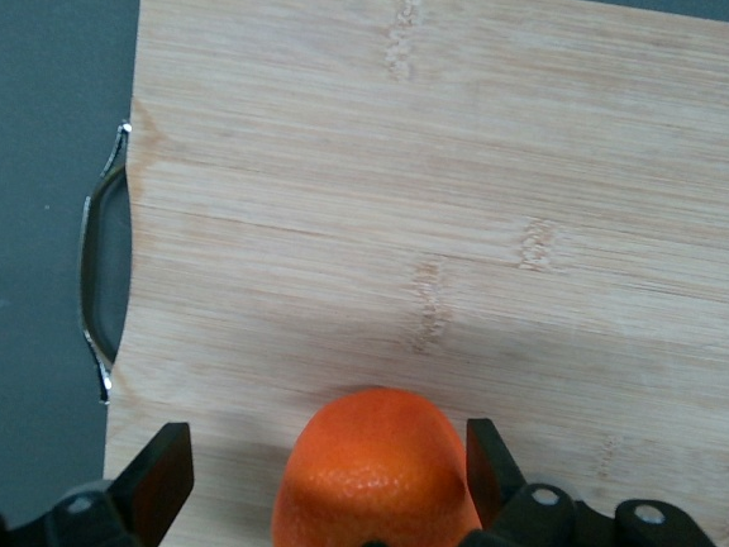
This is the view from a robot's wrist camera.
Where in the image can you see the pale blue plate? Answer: I can't answer that: there isn't a pale blue plate in the photo.
Where in the image do you see an orange, and how far from the camera (in centimetres)? Answer: <376, 480>, 14.3 centimetres
